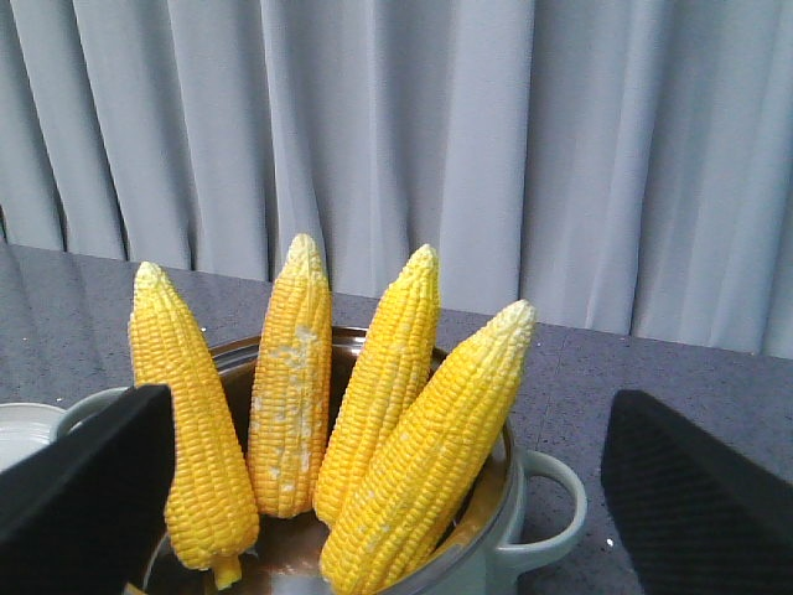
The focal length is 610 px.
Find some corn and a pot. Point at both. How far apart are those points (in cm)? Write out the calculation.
Corn: pixel (392, 366), depth: about 37.3 cm
Pot: pixel (480, 557), depth: about 26.9 cm
Offset across the image: about 7.8 cm
Depth offset = 37.3 - 26.9 = 10.4 cm
Total distance = sqrt(offset across the image^2 + depth offset^2) = sqrt(7.8^2 + 10.4^2) = 13.0 cm
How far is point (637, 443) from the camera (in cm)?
10.9
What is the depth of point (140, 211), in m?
0.894
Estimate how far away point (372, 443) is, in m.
0.362
